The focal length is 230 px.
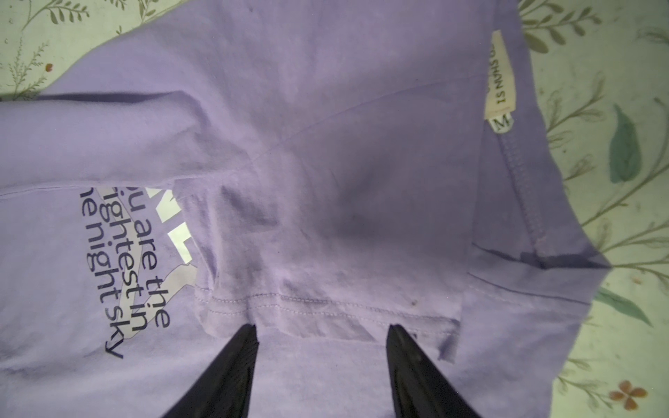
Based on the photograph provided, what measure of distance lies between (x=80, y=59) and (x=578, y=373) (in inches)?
14.00

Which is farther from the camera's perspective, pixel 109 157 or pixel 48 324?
pixel 48 324

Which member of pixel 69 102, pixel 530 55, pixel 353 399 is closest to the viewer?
pixel 530 55

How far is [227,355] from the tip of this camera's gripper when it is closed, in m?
0.04

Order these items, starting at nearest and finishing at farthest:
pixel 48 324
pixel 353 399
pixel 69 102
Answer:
pixel 353 399
pixel 69 102
pixel 48 324

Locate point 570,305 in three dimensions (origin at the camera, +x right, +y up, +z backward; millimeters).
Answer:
(129, -50, -122)

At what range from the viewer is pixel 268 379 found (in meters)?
0.16

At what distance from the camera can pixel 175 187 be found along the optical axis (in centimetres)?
15.8

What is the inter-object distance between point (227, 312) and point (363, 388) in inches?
3.84

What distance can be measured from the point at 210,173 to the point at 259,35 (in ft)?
0.28

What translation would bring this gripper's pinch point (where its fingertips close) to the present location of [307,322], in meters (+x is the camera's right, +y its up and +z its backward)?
(-0.009, -0.020, -0.055)

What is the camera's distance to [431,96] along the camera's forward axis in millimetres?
126

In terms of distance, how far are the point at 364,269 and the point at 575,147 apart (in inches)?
4.79

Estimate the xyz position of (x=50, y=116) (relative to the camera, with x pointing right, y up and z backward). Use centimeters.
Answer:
(-20.0, 6.0, -17.2)

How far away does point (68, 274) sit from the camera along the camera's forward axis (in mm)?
180

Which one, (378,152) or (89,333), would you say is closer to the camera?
(378,152)

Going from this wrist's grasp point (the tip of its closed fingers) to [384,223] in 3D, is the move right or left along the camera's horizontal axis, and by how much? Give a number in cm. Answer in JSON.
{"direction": "right", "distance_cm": 3.7}

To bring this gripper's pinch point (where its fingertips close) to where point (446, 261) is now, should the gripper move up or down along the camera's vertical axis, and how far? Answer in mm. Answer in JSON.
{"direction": "up", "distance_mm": 20}

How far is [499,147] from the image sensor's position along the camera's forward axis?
123mm

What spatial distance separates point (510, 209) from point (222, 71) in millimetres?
180

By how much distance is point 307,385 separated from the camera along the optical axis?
15.2 cm

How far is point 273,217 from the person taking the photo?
14.7 cm

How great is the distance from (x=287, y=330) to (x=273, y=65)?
0.15 metres

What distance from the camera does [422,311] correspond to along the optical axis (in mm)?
136

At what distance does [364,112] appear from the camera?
0.13m

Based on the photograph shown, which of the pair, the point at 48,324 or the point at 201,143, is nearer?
the point at 201,143

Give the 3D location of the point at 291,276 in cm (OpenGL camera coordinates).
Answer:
(-2.0, -4.3, -14.9)
